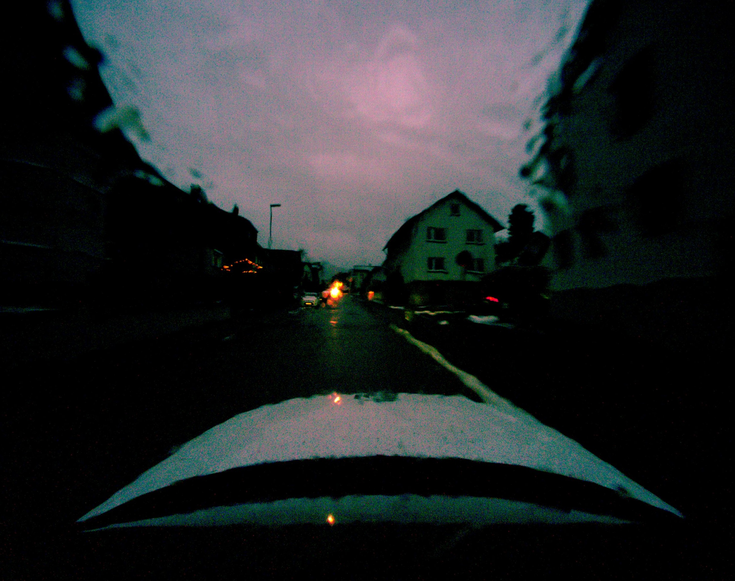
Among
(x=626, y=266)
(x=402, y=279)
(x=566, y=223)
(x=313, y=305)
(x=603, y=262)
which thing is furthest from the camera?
(x=402, y=279)

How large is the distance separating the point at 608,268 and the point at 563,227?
3.50 meters

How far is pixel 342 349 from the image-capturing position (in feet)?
25.2

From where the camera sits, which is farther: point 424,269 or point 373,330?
point 424,269

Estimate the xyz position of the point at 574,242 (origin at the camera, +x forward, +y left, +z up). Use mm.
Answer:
(9281, -6819, 1529)

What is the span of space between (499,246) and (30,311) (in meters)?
30.0

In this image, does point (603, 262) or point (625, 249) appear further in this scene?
point (603, 262)

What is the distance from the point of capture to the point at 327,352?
7.25 meters

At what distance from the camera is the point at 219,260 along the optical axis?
24243 millimetres

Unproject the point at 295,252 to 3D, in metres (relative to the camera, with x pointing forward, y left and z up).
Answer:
(45.06, 12.63, 5.89)

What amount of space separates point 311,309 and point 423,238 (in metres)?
12.8

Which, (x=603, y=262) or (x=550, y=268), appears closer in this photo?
(x=603, y=262)

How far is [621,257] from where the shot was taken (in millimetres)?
6649

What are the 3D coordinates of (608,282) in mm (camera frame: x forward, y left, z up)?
(7192, -6177, 177)

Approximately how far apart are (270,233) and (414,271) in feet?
43.9

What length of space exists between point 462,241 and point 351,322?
1830cm

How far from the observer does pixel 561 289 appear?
10.4m

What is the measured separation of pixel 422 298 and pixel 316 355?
67.3 ft

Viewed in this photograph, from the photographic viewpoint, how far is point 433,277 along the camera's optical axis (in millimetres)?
26836

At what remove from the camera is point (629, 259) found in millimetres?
6334

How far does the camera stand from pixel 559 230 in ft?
34.6

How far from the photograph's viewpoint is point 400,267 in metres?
31.8

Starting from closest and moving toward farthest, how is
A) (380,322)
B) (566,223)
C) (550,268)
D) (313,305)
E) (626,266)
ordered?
1. (626,266)
2. (566,223)
3. (550,268)
4. (380,322)
5. (313,305)
